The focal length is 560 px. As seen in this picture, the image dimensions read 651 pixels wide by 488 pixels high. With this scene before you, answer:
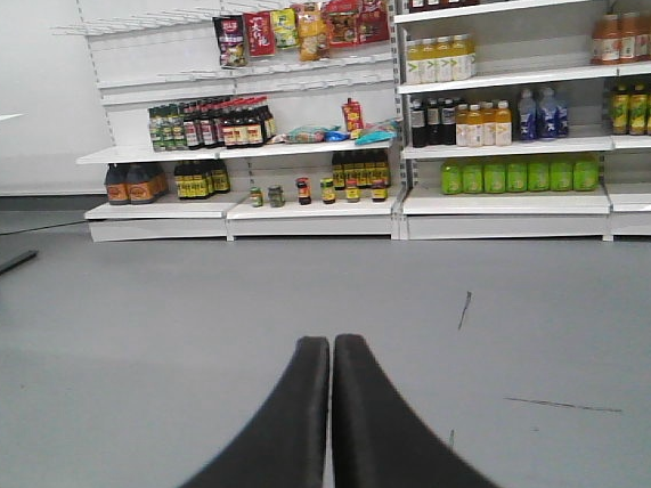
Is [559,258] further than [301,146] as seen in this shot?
No

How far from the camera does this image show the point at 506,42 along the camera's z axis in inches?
101.36

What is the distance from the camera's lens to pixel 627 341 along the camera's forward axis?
1717 mm

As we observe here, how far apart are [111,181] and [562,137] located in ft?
7.727

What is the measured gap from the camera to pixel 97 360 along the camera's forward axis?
6.485ft

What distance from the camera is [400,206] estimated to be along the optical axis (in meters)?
2.694

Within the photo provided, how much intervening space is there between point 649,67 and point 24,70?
3344 millimetres

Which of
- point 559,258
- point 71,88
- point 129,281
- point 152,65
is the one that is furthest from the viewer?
point 71,88

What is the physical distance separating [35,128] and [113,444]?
2.731 meters

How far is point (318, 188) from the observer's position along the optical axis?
9.965 feet

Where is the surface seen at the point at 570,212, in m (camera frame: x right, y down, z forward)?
(1.036, -0.133, 2.399)

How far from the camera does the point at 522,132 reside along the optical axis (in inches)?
97.38

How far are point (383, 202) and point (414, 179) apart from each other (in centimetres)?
29.0

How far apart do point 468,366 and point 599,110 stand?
1.547 metres

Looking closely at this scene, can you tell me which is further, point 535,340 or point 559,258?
point 559,258

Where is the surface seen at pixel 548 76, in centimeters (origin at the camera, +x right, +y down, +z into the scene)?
(91.9, -68.9, 233.1)

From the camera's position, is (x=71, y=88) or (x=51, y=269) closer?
(x=51, y=269)

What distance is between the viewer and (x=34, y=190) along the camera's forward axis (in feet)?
12.634

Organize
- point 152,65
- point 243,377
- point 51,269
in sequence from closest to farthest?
1. point 243,377
2. point 51,269
3. point 152,65

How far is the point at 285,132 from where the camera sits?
3.081m

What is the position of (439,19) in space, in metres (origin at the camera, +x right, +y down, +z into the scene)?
(0.522, -1.030, 2.594)

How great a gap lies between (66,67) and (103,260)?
1.264 meters

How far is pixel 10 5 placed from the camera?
3.287 metres
